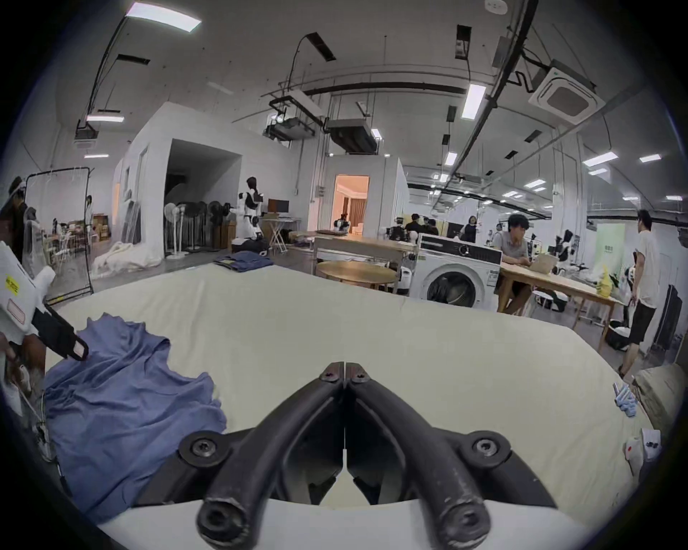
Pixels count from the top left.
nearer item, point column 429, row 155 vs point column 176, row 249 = point column 176, row 249
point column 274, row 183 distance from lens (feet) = 17.3
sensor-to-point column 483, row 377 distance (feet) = 1.2
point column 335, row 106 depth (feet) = 16.5
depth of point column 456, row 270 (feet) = 3.9
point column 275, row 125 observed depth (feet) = 14.7
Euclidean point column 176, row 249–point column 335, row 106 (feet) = 19.8
